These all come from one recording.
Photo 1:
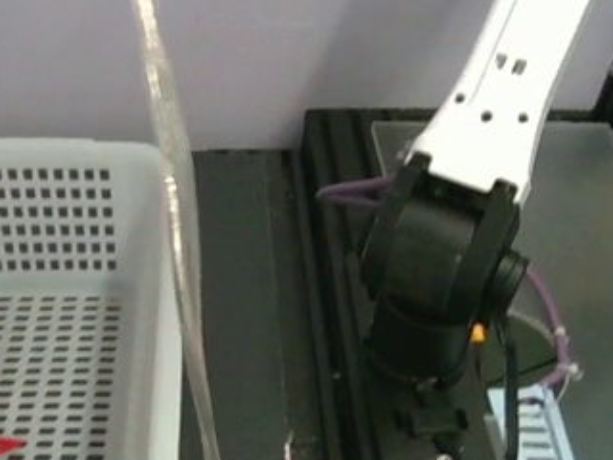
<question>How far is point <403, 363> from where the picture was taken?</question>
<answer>47.5 cm</answer>
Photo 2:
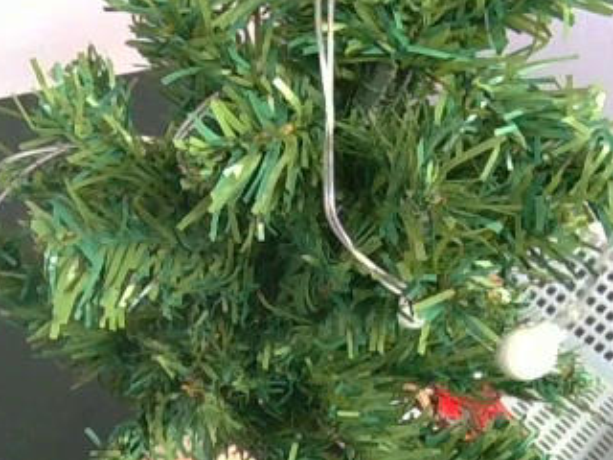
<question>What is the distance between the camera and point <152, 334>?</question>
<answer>22.7 cm</answer>
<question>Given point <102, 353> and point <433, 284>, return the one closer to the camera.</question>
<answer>point <433, 284></answer>
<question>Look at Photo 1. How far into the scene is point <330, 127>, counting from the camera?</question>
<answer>72.5 cm</answer>
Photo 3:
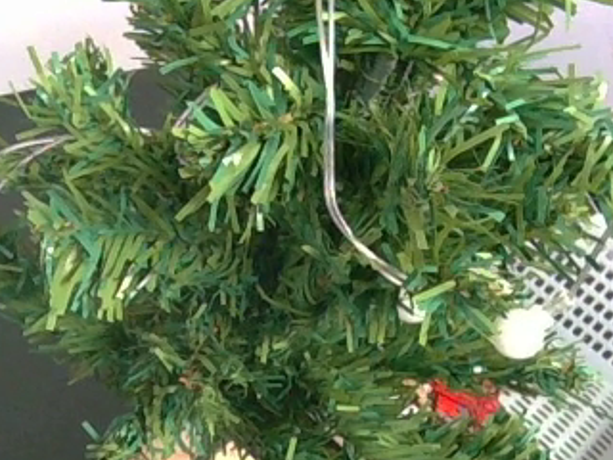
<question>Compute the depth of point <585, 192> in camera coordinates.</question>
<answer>21.0 cm</answer>
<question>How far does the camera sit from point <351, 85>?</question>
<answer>21.8 cm</answer>
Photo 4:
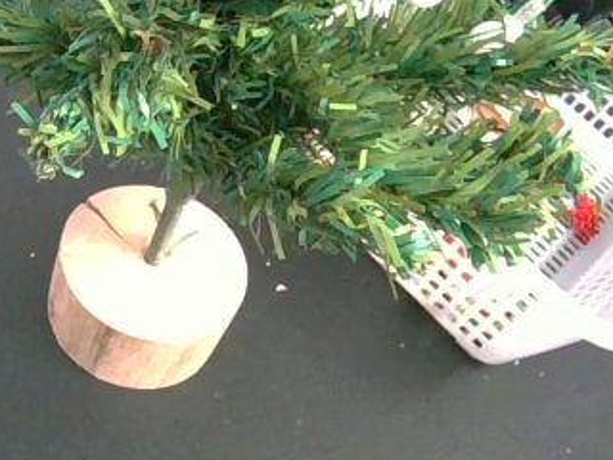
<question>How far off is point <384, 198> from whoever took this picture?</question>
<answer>18.9 cm</answer>
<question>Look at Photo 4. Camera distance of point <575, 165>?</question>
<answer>21.2 cm</answer>
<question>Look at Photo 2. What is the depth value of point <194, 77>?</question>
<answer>21.9 cm</answer>
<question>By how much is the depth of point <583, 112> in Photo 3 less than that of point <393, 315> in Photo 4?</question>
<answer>25.8 cm</answer>
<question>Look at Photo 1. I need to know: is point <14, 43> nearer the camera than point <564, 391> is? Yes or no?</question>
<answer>no</answer>
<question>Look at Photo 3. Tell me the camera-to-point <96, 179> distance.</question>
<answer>21.2 cm</answer>
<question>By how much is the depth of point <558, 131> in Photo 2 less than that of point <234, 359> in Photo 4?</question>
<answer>19.3 cm</answer>
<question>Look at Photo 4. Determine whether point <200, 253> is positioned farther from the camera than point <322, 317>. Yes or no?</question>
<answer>no</answer>
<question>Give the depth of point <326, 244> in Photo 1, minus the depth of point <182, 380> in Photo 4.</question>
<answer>21.7 cm</answer>
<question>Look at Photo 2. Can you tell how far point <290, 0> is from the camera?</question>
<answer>21.5 cm</answer>
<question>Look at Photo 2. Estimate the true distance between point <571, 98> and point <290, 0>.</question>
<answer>8.0 cm</answer>
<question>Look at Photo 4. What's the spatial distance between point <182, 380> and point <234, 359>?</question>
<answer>3.4 cm</answer>
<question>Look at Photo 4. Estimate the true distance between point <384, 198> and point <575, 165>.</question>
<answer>5.8 cm</answer>
